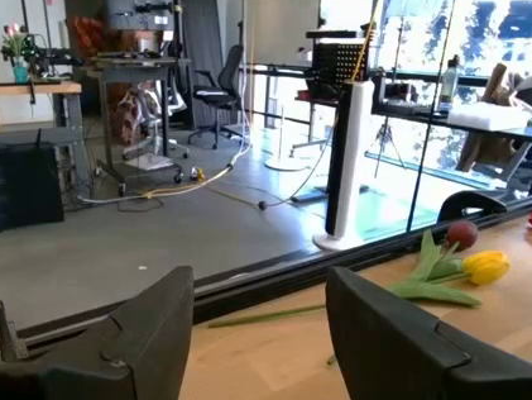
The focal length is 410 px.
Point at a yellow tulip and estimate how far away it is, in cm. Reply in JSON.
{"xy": [487, 265], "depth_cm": 43.0}
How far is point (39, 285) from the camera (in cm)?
198.5
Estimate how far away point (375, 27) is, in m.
2.17
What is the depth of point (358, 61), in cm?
218.8
